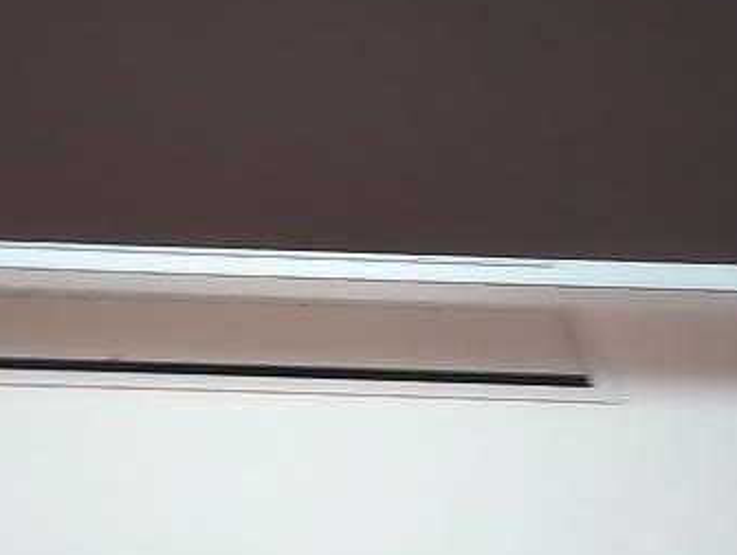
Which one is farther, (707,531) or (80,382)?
(80,382)

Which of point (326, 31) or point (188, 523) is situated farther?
point (326, 31)

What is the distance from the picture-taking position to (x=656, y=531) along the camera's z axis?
0.403m

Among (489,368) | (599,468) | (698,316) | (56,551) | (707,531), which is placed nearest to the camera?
(56,551)

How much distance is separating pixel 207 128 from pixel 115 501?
254 millimetres

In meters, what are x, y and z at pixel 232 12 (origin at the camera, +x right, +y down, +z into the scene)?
(-0.076, -0.147, 0.562)

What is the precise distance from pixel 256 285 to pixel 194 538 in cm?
25.2

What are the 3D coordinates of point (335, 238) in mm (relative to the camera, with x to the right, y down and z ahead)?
(-20, -24, 618)

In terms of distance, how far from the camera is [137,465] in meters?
0.432

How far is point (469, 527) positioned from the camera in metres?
0.400

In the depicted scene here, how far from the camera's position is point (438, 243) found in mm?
621

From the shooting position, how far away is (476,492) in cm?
42.3

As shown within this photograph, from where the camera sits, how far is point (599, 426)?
0.479m

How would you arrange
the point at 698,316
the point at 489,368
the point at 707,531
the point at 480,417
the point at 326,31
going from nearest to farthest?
1. the point at 707,531
2. the point at 480,417
3. the point at 489,368
4. the point at 326,31
5. the point at 698,316

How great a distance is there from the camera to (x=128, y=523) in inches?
15.48

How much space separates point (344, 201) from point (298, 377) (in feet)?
0.457

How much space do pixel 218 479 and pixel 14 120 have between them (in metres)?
0.277

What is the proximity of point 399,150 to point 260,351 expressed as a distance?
14.9 cm

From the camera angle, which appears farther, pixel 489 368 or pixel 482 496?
pixel 489 368

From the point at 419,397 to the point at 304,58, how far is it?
20.8 cm

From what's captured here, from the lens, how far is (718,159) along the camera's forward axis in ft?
1.977

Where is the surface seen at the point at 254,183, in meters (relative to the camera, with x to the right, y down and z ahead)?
(-0.069, -0.056, 0.602)

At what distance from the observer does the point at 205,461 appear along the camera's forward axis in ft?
1.430
